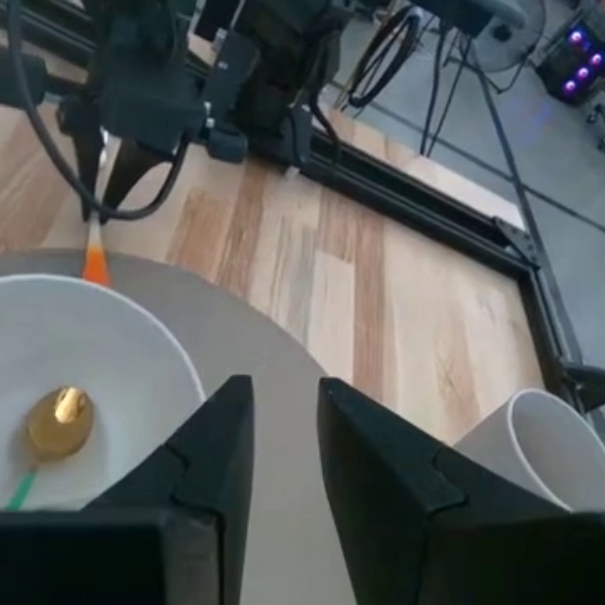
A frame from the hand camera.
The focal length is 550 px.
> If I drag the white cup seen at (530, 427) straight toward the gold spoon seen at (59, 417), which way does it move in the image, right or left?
left
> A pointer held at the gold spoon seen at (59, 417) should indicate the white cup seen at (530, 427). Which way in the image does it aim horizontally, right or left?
right
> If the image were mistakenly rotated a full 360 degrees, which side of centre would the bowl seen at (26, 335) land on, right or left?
left
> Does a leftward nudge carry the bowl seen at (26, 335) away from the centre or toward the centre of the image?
away from the centre
